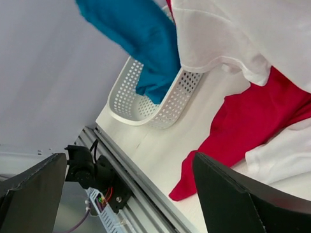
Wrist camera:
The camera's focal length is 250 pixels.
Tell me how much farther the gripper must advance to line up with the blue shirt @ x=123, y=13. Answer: 41.6 centimeters
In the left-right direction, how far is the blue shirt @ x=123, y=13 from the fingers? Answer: left: 1.3 centimeters
